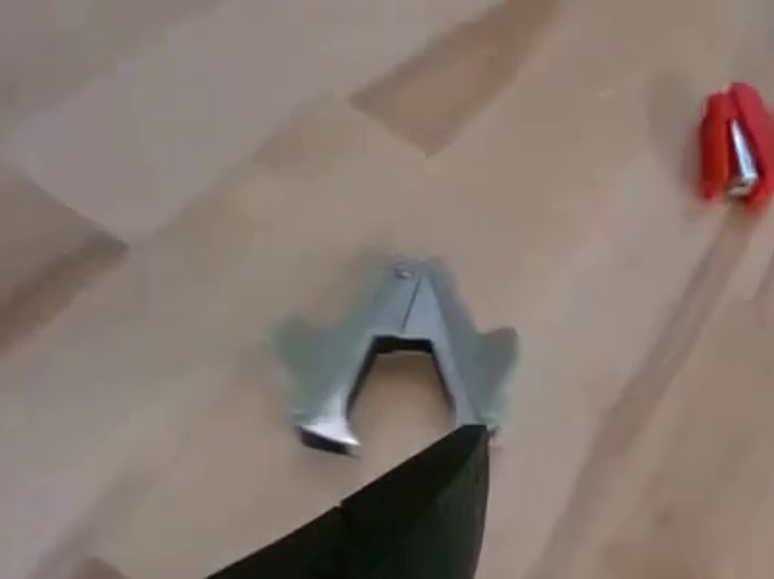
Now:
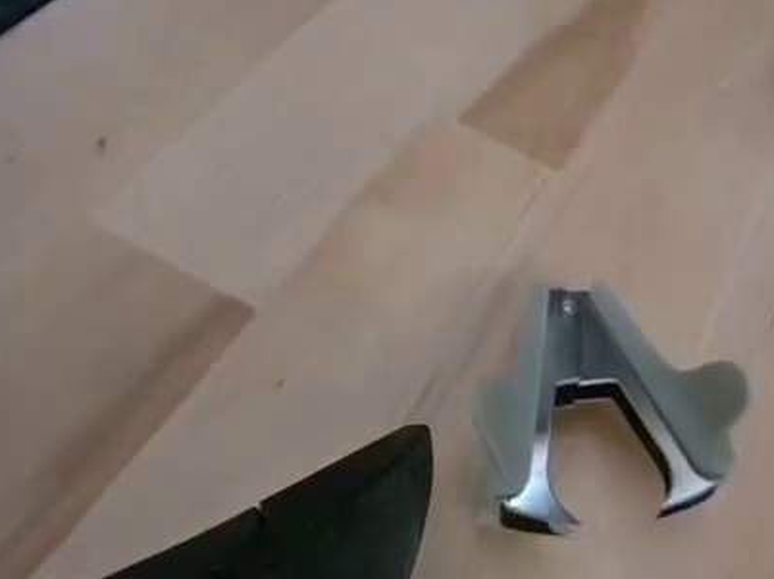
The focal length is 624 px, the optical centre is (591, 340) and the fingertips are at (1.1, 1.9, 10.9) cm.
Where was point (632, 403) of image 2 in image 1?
[439, 357]
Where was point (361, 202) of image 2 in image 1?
[247, 166]
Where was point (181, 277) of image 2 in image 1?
[67, 213]
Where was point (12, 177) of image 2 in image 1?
out of view
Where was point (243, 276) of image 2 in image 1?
[126, 218]
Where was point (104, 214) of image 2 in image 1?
[3, 149]
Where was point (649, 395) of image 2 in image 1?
[451, 351]
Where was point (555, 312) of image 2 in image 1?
[391, 276]
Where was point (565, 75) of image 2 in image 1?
[459, 70]
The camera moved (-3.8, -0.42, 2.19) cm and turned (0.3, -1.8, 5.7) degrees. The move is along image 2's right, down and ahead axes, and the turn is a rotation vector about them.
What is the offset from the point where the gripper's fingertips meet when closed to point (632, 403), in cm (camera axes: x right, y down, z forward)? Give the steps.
Same point in image 1: (439, 357)
Lens distortion: small
Without the rotation = (439, 357) rotated by (-0.3, 1.8, -5.7) degrees = (462, 374)
Disparity in x = 462 − 632 = -170 px
Pixels from centre = 462 − 591 = -129 px
Depth = (focal length × move right − pixels from centre × move ahead) ÷ disparity = (624 × (-3.8) − (-129) × 2.19) ÷ (-170) = (-2371.2 − (-282.51)) ÷ (-170) = -2088.69 ÷ (-170) = 12.3 cm
Right of the camera = (x − centre x) × depth ÷ focal length = (632 − 591) × 12.3 ÷ 624 = 0.8 cm
Down from the camera = (y − centre y) × depth ÷ focal length = (403 − 340) × 12.3 ÷ 624 = 1.2 cm
From the fingertips = (right, down, depth) − fingertips = (0.8, 1.2, 12.3) − (1.1, 1.9, 10.9) = (-0.3, -0.7, 1.4) cm
If I closed now, would that point be between the fingertips? no
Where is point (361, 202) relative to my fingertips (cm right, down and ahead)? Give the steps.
Same point in image 1: (247, 166)
Lens distortion: small
Without the rotation = (247, 166) rotated by (-0.3, 1.8, -5.7) degrees = (258, 206)
Disparity in x = 258 − 361 = -103 px
Pixels from centre = 258 − 591 = -333 px
Depth = (focal length × move right − pixels from centre × move ahead) ÷ disparity = (624 × (-3.8) − (-333) × 2.19) ÷ (-103) = (-2371.2 − (-729.27)) ÷ (-103) = -1641.93 ÷ (-103) = 15.9 cm
Right of the camera = (x − centre x) × depth ÷ focal length = (361 − 591) × 15.9 ÷ 624 = -5.9 cm
Down from the camera = (y − centre y) × depth ÷ focal length = (202 − 340) × 15.9 ÷ 624 = -3.5 cm
From the fingertips = (right, down, depth) − fingertips = (-5.9, -3.5, 15.9) − (1.1, 1.9, 10.9) = (-7.0, -5.4, 5.0) cm
If I closed now, would that point be between the fingertips? no
